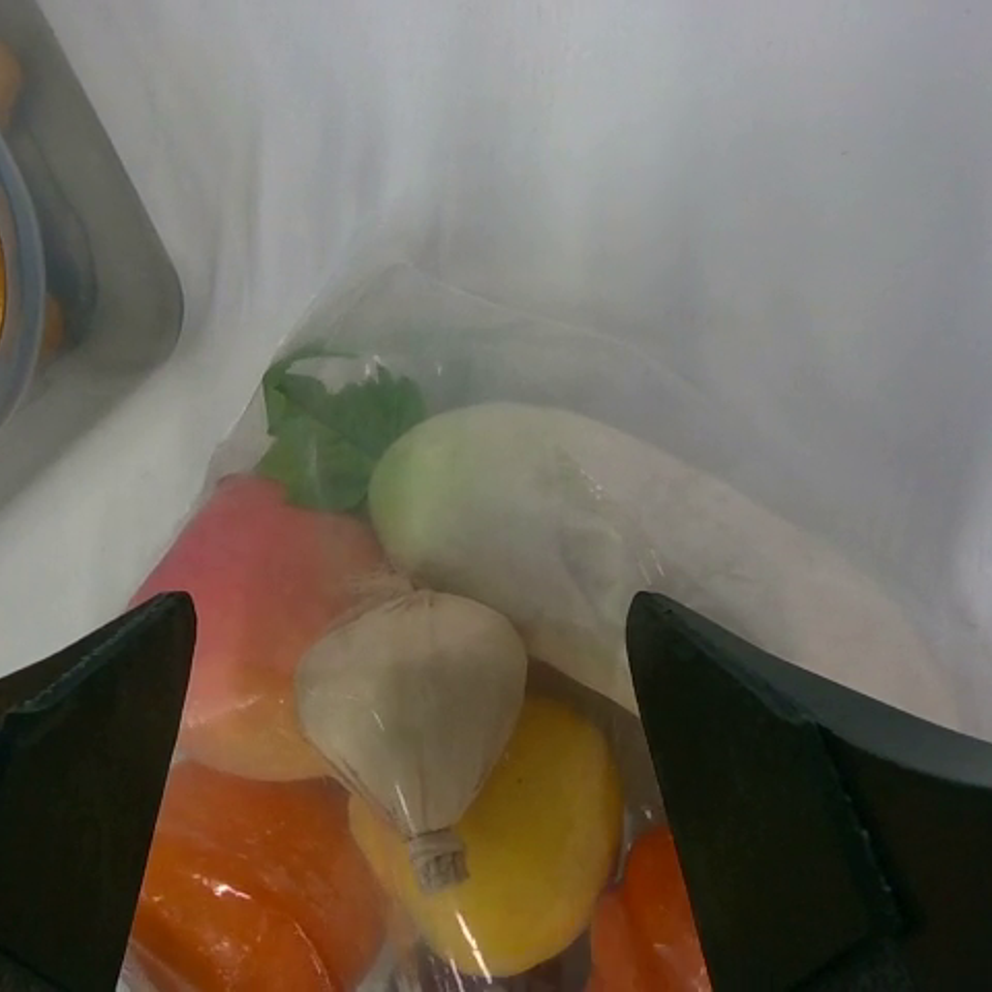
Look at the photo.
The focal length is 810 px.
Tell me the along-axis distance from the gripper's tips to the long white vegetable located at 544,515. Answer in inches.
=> 1.5 inches
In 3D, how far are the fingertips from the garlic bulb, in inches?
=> 0.8 inches
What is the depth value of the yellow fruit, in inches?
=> 6.6 inches
